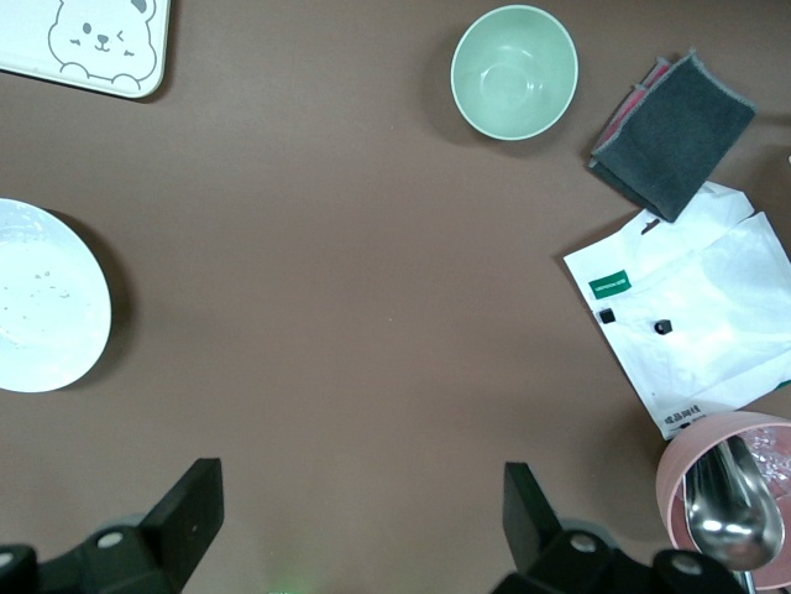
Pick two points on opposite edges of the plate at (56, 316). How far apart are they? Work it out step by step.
Real size ≈ 20.0 cm
Edges: (55, 218), (55, 389)
Apparent size = 389 - 218 = 171 px
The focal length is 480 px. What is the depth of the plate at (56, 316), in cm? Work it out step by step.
Distance from the camera = focal length × real size / apparent size = 480 × 20.0 / 171 = 56.1 cm
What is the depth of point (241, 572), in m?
0.642
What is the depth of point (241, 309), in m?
0.566
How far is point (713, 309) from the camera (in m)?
0.545
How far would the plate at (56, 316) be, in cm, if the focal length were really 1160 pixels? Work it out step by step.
Distance from the camera = focal length × real size / apparent size = 1160 × 20.0 / 171 = 135.7 cm
